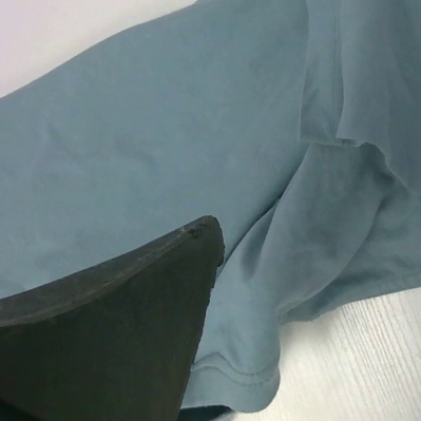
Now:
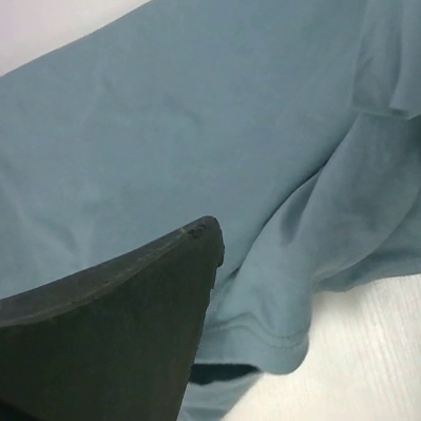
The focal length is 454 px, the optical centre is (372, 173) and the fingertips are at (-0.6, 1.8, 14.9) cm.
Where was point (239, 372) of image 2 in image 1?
[212, 415]
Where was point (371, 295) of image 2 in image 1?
[340, 321]
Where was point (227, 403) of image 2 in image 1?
out of view
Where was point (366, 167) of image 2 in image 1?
[321, 196]
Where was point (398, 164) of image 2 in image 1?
[352, 190]
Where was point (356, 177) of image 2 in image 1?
[311, 207]
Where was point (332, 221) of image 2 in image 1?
[291, 253]
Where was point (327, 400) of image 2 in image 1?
out of view
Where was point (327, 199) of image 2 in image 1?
[284, 232]
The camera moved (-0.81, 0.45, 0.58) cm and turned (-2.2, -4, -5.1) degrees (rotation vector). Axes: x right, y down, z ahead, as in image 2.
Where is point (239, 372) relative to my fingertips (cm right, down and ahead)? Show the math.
In image 1: (212, 415)
Lens distortion: small
Without the rotation = (212, 415) rotated by (2.2, 4, 5.1) degrees = (230, 375)
Shift in x = 230 - 239 = -9 px, too small to triangulate
Estimated depth ≈ 29.4 cm
Right of the camera = (x - centre x) · depth / focal length = (239 - 372) · 29.4 / 454 = -8.6 cm
Down from the camera = (y - centre y) · depth / focal length = (372 - 173) · 29.4 / 454 = 12.9 cm
From the fingertips = (right, down, depth) - fingertips = (-8.6, 12.9, 29.4) - (-0.6, 1.8, 14.9) = (-8.0, 11.1, 14.5) cm
Would the fingertips close on that exact spot? no
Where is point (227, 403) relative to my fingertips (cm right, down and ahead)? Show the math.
In image 1: out of view, so can't triangulate
Estimated depth ≈ 30.7 cm
Right of the camera ≈ -9.9 cm
Down from the camera ≈ 15.7 cm
From the fingertips = (right, down, depth) - fingertips = (-9.9, 15.7, 30.7) - (-0.6, 1.8, 14.9) = (-9.3, 13.9, 15.8) cm
Would the fingertips close on that exact spot? no
